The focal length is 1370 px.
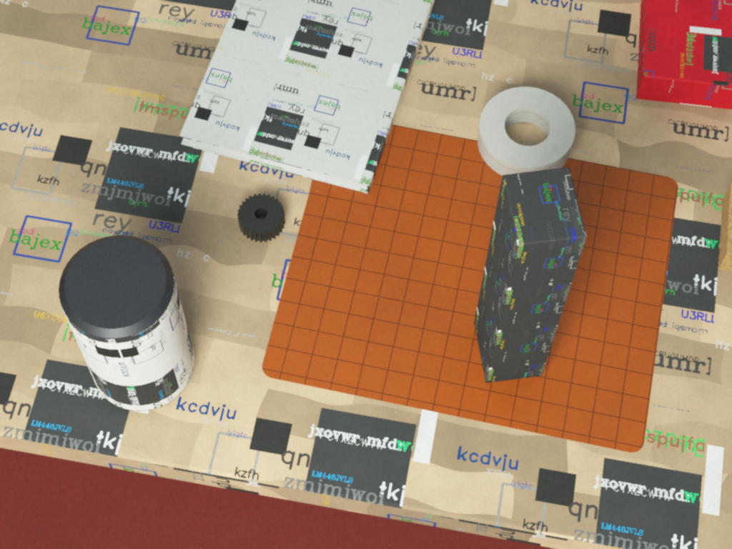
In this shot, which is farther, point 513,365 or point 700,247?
point 700,247

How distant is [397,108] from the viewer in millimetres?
979

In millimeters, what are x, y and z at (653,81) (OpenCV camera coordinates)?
(203, -136, 965)

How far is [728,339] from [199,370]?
34.9cm

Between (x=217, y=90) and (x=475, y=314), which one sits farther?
(x=217, y=90)

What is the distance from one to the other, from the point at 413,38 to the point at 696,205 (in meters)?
0.235

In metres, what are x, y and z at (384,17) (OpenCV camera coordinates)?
(0.014, -0.188, 1.002)

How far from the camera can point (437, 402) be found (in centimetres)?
88.0

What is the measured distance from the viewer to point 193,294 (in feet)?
2.997

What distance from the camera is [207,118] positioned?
96.1cm

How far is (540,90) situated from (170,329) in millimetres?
332

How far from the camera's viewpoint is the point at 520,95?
96.4cm

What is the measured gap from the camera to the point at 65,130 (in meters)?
0.970

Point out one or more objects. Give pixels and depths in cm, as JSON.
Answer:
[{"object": "gear", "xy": [265, 224], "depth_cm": 92.4}]

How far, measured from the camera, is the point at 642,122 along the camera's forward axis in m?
0.978

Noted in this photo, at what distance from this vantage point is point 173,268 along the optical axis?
92.2 cm

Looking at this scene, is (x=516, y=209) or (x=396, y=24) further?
(x=396, y=24)

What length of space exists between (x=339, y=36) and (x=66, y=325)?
28.9 cm
